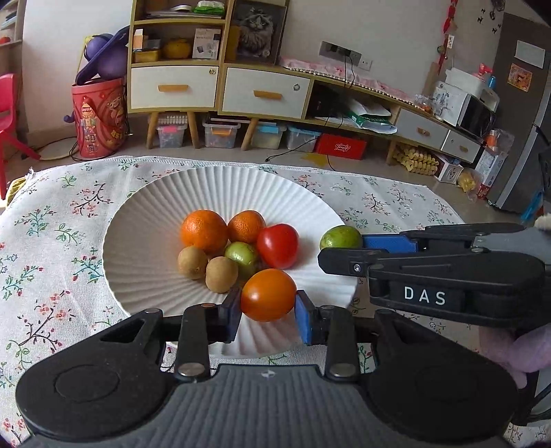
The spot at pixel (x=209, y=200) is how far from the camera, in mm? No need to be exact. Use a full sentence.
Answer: Seen from the camera, the spot at pixel (x=209, y=200) lies at a depth of 256 mm.
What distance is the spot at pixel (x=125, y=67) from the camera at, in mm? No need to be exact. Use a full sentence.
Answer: The camera is separated from the spot at pixel (x=125, y=67) by 746 mm.
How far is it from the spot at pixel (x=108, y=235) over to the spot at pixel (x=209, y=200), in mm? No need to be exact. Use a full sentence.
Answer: The straight-line distance between the spot at pixel (x=108, y=235) and the spot at pixel (x=209, y=200) is 111 mm.
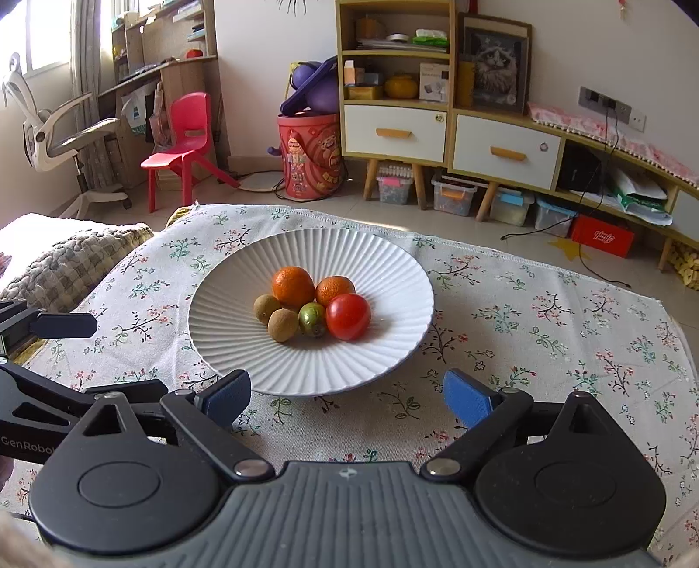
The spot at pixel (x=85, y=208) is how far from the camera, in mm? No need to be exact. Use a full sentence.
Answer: Seen from the camera, the spot at pixel (x=85, y=208) lies at a depth of 1295 mm.
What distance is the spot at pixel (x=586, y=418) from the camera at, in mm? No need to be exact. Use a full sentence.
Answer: The camera is separated from the spot at pixel (x=586, y=418) by 66 mm.
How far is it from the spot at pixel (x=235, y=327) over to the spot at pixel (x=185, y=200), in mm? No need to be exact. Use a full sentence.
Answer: The straight-line distance between the spot at pixel (x=235, y=327) and the spot at pixel (x=185, y=200) is 1133 mm.
